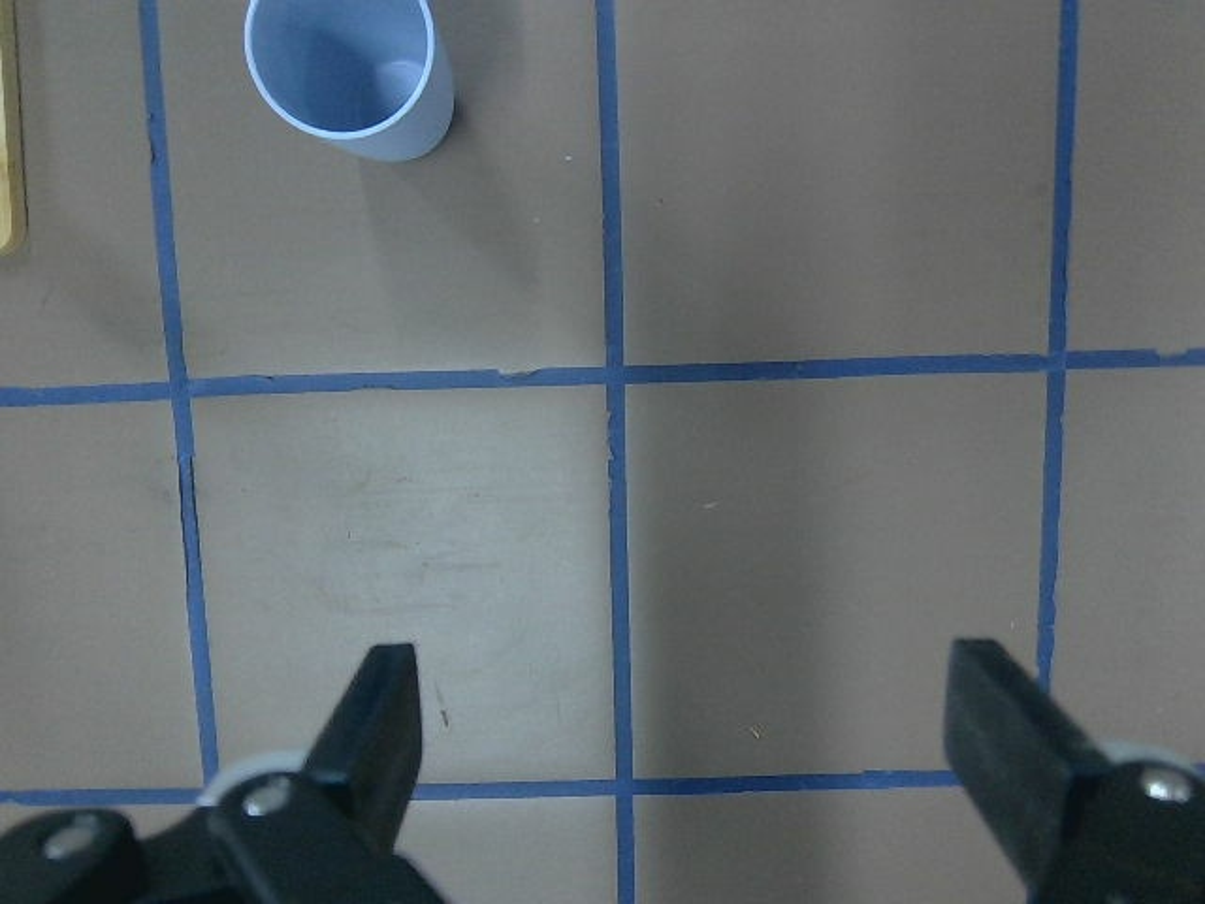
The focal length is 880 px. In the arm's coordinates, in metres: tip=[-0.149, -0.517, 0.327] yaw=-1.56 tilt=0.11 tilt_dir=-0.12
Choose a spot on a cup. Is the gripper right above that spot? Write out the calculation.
Cup: pixel (353, 70)
Going straight down, the gripper lands at: (644, 461)
Gap right in the image ≈ -0.147 m
Gap up in the image ≈ 0.207 m
Image right, in the arm's axes = (cos(yaw), sin(yaw)) = (cos(-1.56), sin(-1.56)) = (0.011, -1.000)
Image up, in the arm's axes = (-sin(yaw), cos(yaw)) = (1.000, 0.011)
Move = gap right × image right + gap up × image up = -0.147 × (0.011, -1.000) + 0.207 × (1.000, 0.011) = (0.205, 0.149) m
Target = tip + move = (-0.149, -0.517) + (0.205, 0.149) = (0.056, -0.368) m
Distance to move = √(0.205² + 0.149²) = 0.253 m
Lined up (within 0.02 m)? 0.253 ≥ 0.02, so no
